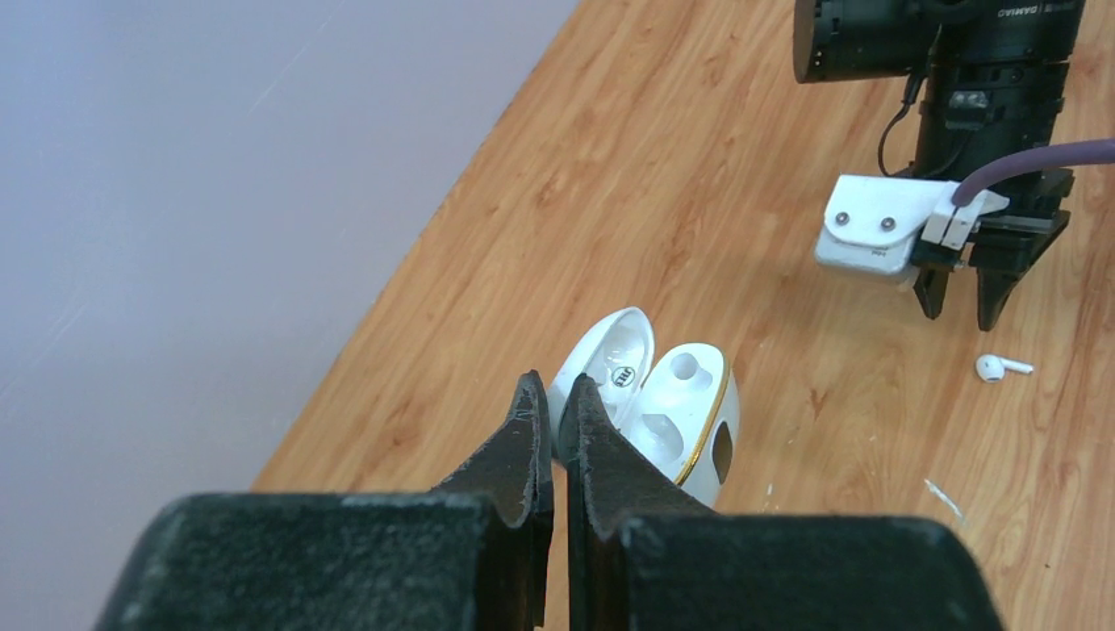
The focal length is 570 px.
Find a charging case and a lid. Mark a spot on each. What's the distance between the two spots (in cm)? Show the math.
Charging case: pixel (671, 401), depth ≈ 15.1 cm
Lid: pixel (613, 351), depth ≈ 16.0 cm
Offset across the image ≈ 1.9 cm
Depth offset = 16.0 - 15.1 = 0.9 cm
Distance = √(offset across the image² + depth offset²) = √(1.9² + 0.9²) = 2.1 cm
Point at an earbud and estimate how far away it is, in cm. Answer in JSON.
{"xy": [993, 367], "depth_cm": 37.6}
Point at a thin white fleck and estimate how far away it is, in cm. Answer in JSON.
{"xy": [935, 489], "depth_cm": 36.3}
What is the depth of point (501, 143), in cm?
74.3
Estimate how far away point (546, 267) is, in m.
0.601
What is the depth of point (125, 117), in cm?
45.7
